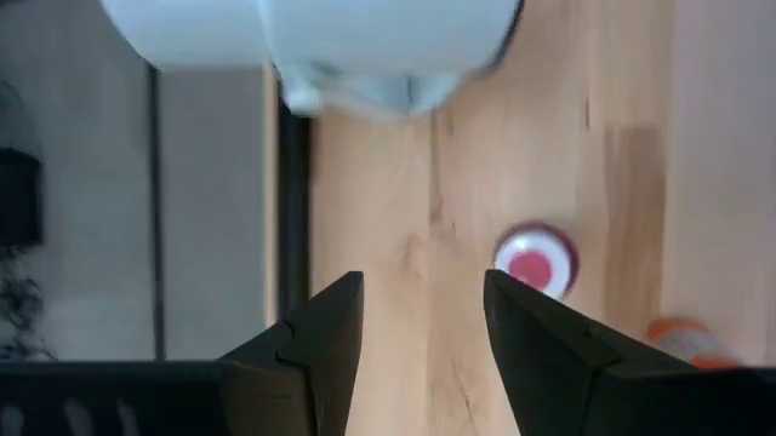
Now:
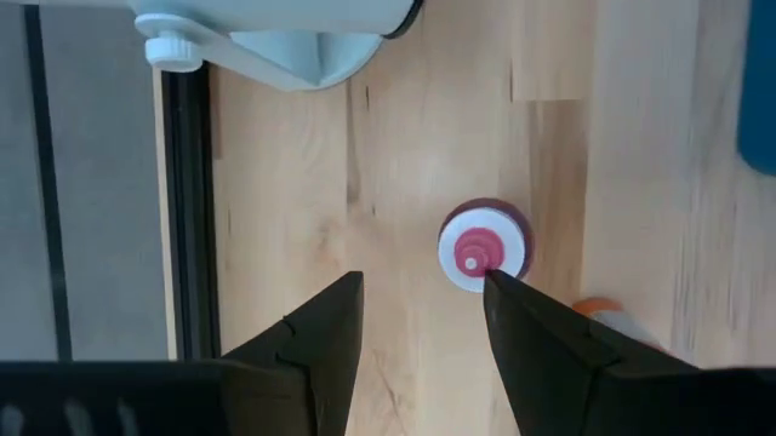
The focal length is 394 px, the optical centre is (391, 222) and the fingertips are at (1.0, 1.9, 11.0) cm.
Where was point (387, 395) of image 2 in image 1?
[463, 403]
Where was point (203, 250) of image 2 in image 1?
[301, 264]
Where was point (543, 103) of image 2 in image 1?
[620, 129]
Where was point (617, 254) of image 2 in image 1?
[700, 275]
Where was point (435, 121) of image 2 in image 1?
[514, 147]
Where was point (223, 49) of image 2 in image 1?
[337, 92]
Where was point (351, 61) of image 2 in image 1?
[438, 95]
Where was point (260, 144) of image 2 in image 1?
[353, 169]
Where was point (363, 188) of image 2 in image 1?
[444, 207]
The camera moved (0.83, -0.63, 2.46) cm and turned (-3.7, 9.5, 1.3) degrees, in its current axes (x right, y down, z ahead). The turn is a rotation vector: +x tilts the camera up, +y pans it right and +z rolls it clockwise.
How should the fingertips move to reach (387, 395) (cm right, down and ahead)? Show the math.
Match in image 1: (463, 403)
Lens distortion: small
With the camera's turn undone = (463, 403) rotated by (3.7, -9.5, -1.3) degrees = (399, 369)
Shift in y = 369 - 395 = -26 px
Pixels from centre = 369 - 222 = 147 px
Depth = (focal length * move down - pixels from centre * move ahead) / shift = (394 * (-0.63) - 147 * 2.46) / (-26) = (-248.22 - 361.62) / (-26) = -609.84 / (-26) = 23.5 cm
Right of the camera = (x - centre x) * depth / focal length = (387 - 391) * 23.5 / 394 = -0.2 cm
Down from the camera = (y - centre y) * depth / focal length = (395 - 222) * 23.5 / 394 = 10.3 cm
Offset = (right, down, depth) - fingertips = (-0.2, 10.3, 23.5) - (1.0, 1.9, 11.0) = (-1.2, 8.4, 12.5) cm
Is that point where the fingertips would close? no
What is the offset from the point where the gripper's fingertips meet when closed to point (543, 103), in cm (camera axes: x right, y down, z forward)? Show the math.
Match in image 1: (620, 129)
Lens distortion: small
With the camera's turn undone = (620, 129) rotated by (3.7, -9.5, -1.3) degrees = (540, 106)
Shift in x = 540 - 543 = -3 px, too small to triangulate
Estimated depth ≈ 20.2 cm
Right of the camera = (x - centre x) * depth / focal length = (543 - 391) * 20.2 / 394 = 7.8 cm
Down from the camera = (y - centre y) * depth / focal length = (103 - 222) * 20.2 / 394 = -6.1 cm
Offset = (right, down, depth) - fingertips = (7.8, -6.1, 20.2) - (1.0, 1.9, 11.0) = (6.8, -8.0, 9.2) cm
Is that point where the fingertips would close? no
